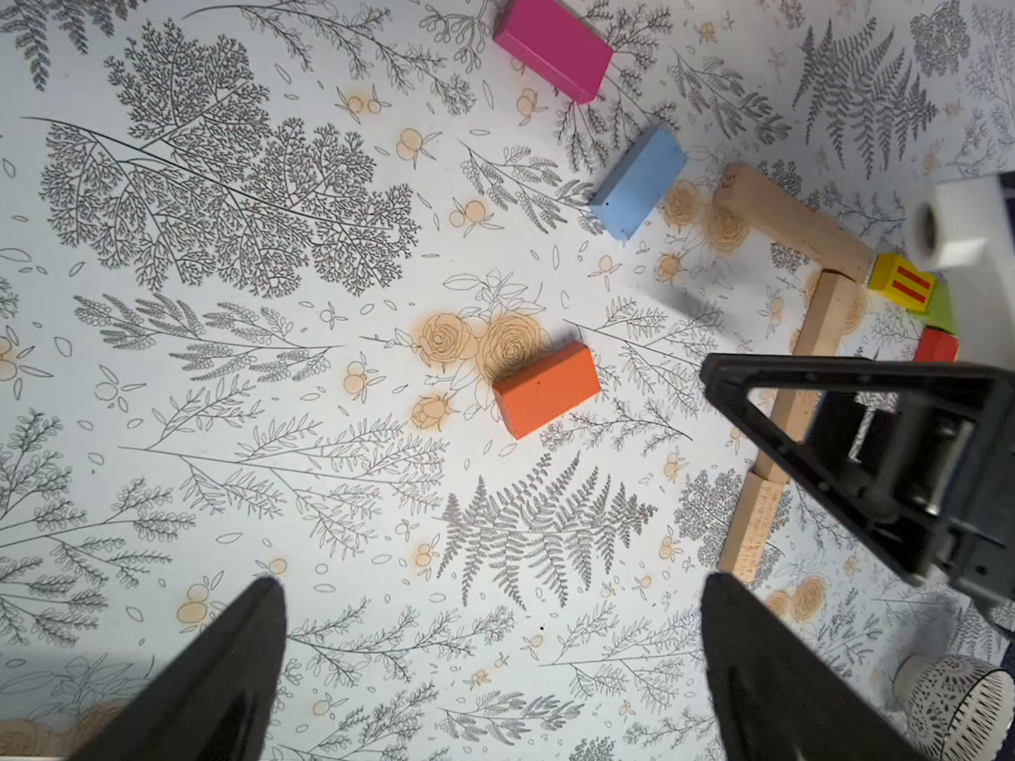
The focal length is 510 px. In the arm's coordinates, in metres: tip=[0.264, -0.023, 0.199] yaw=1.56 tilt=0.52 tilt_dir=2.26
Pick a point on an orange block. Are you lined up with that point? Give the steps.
Orange block: at (556, 383)
Where the gripper would land: (346, 365)
Error right in the picture ≈ 0.114 m
Error up in the picture ≈ -0.018 m
Picture right, in the arm's axes = (cos(yaw), sin(yaw)) = (cos(1.56), sin(1.56)) = (0.011, 1.000)
Picture up, in the arm's axes = (-sin(yaw), cos(yaw)) = (-1.000, 0.011)
Move = error right × picture right + error up × picture up = 0.114 × (0.011, 1.000) + (-0.018) × (-1.000, 0.011) = (0.019, 0.114) m
Goal = tip + move = (0.264, -0.023) + (0.019, 0.114) = (0.283, 0.091) m
Distance to move = √(0.019² + 0.114²) = 0.116 m
Lined up (within 0.02 m)? 0.116 ≥ 0.02, so no
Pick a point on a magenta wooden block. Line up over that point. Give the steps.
Magenta wooden block: at (541, 34)
Where the gripper would land: (346, 365)
Error right in the picture ≈ 0.100 m
Error up in the picture ≈ 0.156 m
Picture right, in the arm's axes = (cos(yaw), sin(yaw)) = (cos(1.56), sin(1.56)) = (0.011, 1.000)
Picture up, in the arm's axes = (-sin(yaw), cos(yaw)) = (-1.000, 0.011)
Move = error right × picture right + error up × picture up = 0.100 × (0.011, 1.000) + 0.156 × (-1.000, 0.011) = (-0.155, 0.102) m
Goal = tip + move = (0.264, -0.023) + (-0.155, 0.102) = (0.109, 0.079) m
Distance to move = √((-0.155)² + 0.102²) = 0.186 m
Lined up before moving (within 0.02 m)? 0.186 ≥ 0.02, so no
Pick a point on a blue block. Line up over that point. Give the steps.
Blue block: at (652, 165)
Where the gripper would land: (346, 365)
Error right in the picture ≈ 0.174 m
Error up in the picture ≈ 0.098 m
Picture right, in the arm's axes = (cos(yaw), sin(yaw)) = (cos(1.56), sin(1.56)) = (0.011, 1.000)
Picture up, in the arm's axes = (-sin(yaw), cos(yaw)) = (-1.000, 0.011)
Move = error right × picture right + error up × picture up = 0.174 × (0.011, 1.000) + 0.098 × (-1.000, 0.011) = (-0.096, 0.175) m
Goal = tip + move = (0.264, -0.023) + (-0.096, 0.175) = (0.168, 0.152) m
Distance to move = √((-0.096)² + 0.175²) = 0.200 m
Lined up before moving (within 0.02 m)? 0.200 ≥ 0.02, so no
